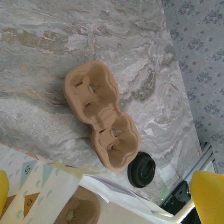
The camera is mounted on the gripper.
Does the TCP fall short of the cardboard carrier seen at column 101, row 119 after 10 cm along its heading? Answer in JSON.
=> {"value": true}
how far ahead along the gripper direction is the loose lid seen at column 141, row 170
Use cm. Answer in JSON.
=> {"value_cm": 27.1}
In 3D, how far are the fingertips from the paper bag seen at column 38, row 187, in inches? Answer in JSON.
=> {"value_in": 1.9}
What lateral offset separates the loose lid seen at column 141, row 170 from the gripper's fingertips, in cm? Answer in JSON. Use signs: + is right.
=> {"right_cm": 10.3}
